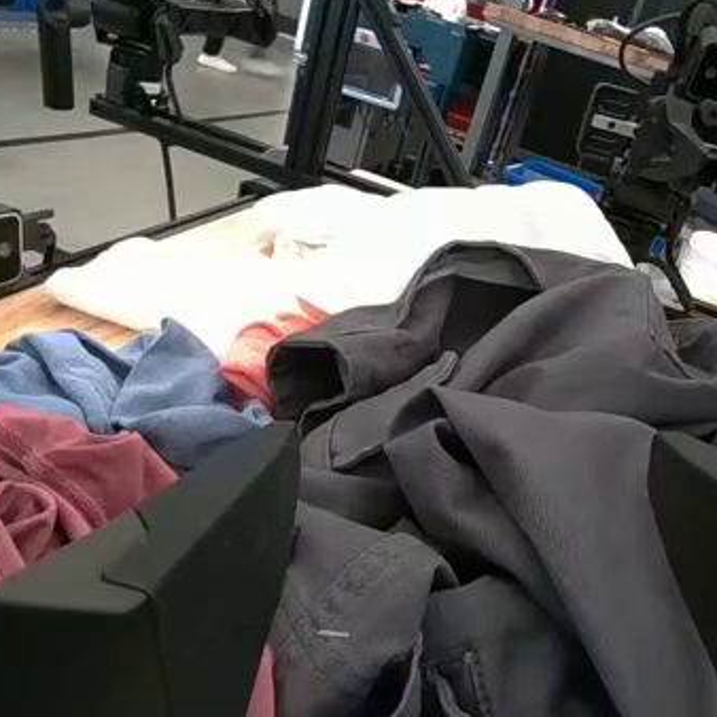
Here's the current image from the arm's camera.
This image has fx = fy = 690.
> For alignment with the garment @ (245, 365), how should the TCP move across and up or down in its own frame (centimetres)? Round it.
left by 10 centimetres, down by 8 centimetres
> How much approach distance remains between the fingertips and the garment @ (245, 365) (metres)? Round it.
0.24 metres
